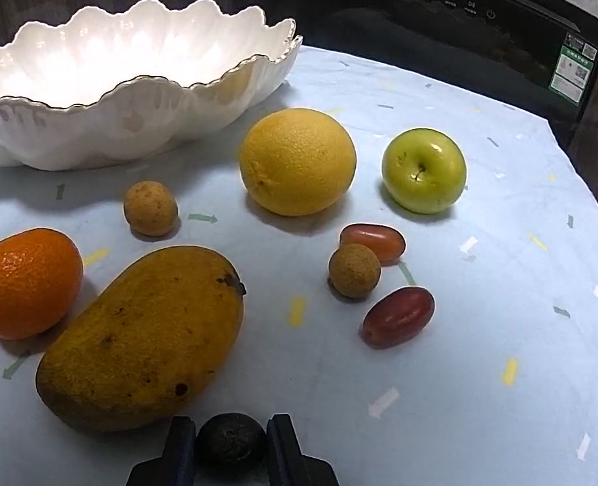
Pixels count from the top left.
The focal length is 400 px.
Straight-line distance, the small dark round fruit @ x=230, y=439 to the black appliance @ x=420, y=2: 57 cm.
The small dark round fruit @ x=230, y=439 is at a depth of 10 cm.
Comparing the mango @ x=145, y=336 and the green apple @ x=423, y=169, the smaller distance from the camera belongs to the mango.
Between the black appliance @ x=420, y=2 and the light blue cloth @ x=485, y=395, the one lying at greater depth is the black appliance.
The z-distance from the camera to the yellow citrus @ x=298, y=160 is 18 cm.
Seen from the camera, the spot at pixel x=403, y=251 lies at a depth of 18 cm.
The z-distance from the camera to the spot at pixel x=487, y=104 is 40 cm.
Between the mango @ x=145, y=336 and the green apple @ x=423, y=169, the distance is 16 cm.
